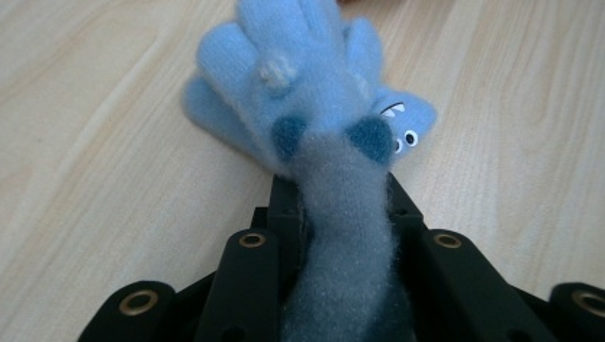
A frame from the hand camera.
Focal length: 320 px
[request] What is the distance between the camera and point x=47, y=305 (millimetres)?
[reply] 99 mm.
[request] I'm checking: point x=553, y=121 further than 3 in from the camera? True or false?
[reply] True.
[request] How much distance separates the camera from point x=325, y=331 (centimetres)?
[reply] 6.8 cm.
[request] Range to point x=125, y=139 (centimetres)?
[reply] 11.8 cm.
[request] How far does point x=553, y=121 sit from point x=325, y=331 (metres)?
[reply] 0.133 m.
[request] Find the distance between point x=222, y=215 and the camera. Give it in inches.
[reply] 4.4 in.
